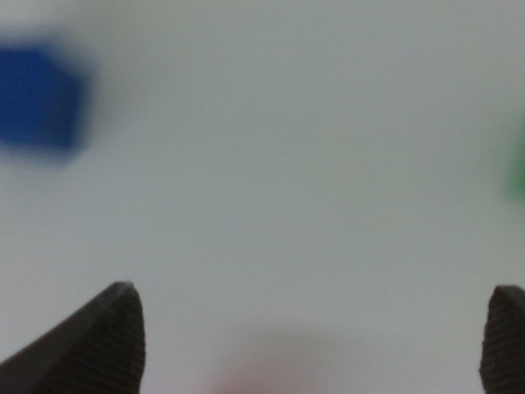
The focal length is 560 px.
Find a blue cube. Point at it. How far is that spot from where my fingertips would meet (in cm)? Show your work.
Where the fingertips would meet: at (317, 322), depth ≈ 11.9 cm
Blue cube: at (18, 105), depth ≈ 27.2 cm
Forward = object depth - fingertip depth = 27.2 - 11.9 = 15.3 cm
Right of the fingertips ≈ -13.5 cm
Down from the fingertips ≈ -6.4 cm
Straight-line distance = √(forward² + right² + down²) = √(15.3² + (-13.5)² + (-6.4)²) = 21.4 cm
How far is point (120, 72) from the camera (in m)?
0.324
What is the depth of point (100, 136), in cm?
32.1
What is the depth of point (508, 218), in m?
0.305
